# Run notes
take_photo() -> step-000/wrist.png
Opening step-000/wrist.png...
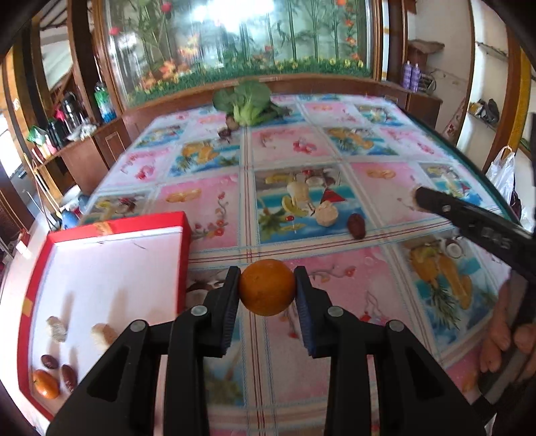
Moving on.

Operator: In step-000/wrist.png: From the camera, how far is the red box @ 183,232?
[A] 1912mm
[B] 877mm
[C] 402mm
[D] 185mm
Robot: D
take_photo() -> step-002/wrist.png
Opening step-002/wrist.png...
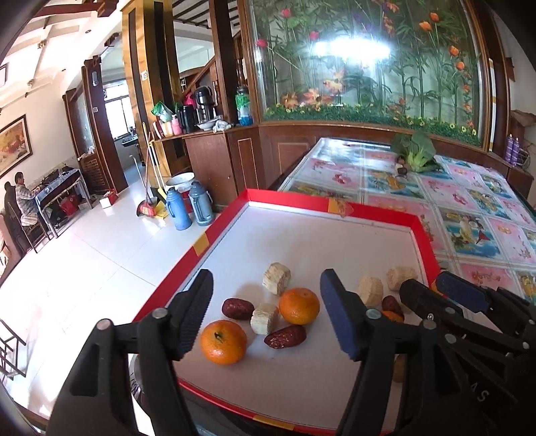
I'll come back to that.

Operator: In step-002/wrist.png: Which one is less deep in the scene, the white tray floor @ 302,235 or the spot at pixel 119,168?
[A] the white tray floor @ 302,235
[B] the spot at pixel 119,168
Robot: A
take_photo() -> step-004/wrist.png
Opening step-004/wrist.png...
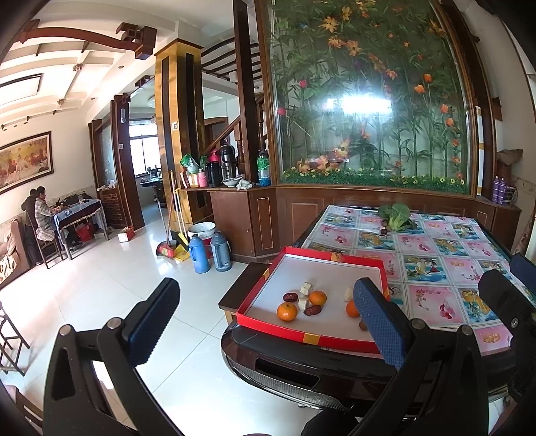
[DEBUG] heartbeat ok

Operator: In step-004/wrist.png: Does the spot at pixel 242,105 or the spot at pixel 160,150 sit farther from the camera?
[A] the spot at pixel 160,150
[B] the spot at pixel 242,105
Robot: A
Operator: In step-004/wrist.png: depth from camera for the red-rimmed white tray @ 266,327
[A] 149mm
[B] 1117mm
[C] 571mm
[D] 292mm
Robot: D
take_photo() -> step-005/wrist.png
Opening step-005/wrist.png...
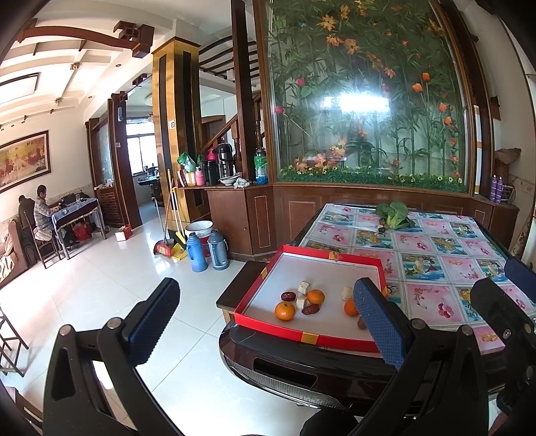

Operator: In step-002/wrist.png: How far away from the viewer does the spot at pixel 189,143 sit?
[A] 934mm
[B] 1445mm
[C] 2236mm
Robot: B
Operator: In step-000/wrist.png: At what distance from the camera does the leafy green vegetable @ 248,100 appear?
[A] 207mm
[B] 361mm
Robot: B
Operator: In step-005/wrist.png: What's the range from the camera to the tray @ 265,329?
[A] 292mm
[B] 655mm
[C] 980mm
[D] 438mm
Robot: A
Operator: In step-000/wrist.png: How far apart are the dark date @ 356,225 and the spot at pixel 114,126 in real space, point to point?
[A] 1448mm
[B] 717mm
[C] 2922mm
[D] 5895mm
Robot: A
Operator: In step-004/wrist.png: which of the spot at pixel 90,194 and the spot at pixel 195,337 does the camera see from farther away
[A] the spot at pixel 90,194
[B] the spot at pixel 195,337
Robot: A
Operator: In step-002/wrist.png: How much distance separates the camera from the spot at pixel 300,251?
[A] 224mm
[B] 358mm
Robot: A
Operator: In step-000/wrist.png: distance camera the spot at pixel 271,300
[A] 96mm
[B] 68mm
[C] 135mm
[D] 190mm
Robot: A
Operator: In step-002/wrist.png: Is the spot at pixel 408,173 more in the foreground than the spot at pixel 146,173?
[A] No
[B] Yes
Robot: B
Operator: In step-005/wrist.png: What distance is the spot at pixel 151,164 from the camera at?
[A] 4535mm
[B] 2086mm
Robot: A
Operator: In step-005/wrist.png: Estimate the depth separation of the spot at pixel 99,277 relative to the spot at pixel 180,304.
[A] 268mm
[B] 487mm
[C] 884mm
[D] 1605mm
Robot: A
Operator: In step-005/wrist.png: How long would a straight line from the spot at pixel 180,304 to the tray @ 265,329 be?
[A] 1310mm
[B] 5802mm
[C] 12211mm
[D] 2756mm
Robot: A
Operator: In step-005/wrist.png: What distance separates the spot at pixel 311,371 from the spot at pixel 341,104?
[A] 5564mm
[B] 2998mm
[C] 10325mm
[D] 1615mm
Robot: D
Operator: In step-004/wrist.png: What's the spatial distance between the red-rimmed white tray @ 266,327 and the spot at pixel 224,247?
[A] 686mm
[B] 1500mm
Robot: B
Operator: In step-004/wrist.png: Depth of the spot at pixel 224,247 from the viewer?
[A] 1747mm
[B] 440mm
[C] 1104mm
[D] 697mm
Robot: A
